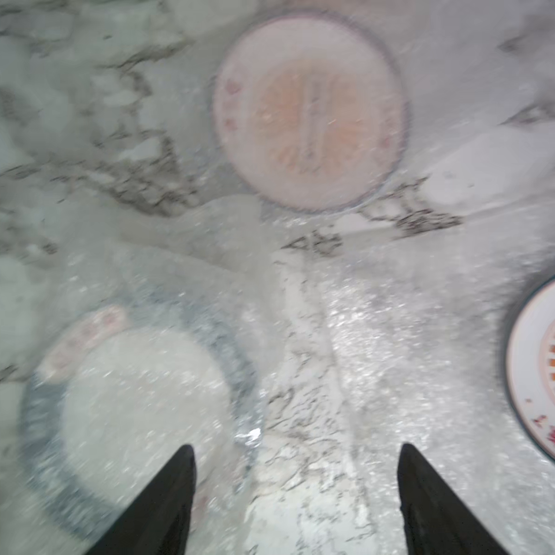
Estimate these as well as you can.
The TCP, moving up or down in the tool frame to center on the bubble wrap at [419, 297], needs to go 50 millimeters down.
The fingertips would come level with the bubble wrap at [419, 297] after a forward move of 178 millimeters.
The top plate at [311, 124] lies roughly 262 millimeters from the fingertips.
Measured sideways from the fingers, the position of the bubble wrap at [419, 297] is 116 millimeters to the right.
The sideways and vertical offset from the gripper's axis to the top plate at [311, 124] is 21 millimeters to the right and 79 millimeters up.
